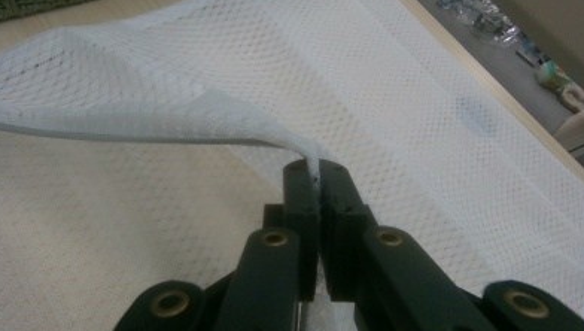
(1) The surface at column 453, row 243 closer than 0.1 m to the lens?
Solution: nope
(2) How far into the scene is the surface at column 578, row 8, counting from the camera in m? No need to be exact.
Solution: Looking through the camera, the surface at column 578, row 8 is about 1.03 m away.
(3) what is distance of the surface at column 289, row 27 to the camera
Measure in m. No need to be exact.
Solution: The distance between the lens and the surface at column 289, row 27 is 0.27 m.
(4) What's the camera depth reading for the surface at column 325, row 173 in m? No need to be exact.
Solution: Looking through the camera, the surface at column 325, row 173 is about 0.10 m away.
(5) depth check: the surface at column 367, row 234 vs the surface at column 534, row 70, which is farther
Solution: Looking at the surface at column 367, row 234 and the surface at column 534, row 70, the one further back is the surface at column 534, row 70.
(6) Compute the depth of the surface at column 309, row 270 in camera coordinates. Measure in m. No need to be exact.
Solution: The distance from the camera to the surface at column 309, row 270 is 0.08 m.
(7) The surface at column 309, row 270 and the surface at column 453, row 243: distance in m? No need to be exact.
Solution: Between the surface at column 309, row 270 and the surface at column 453, row 243, the distance is 0.19 m.
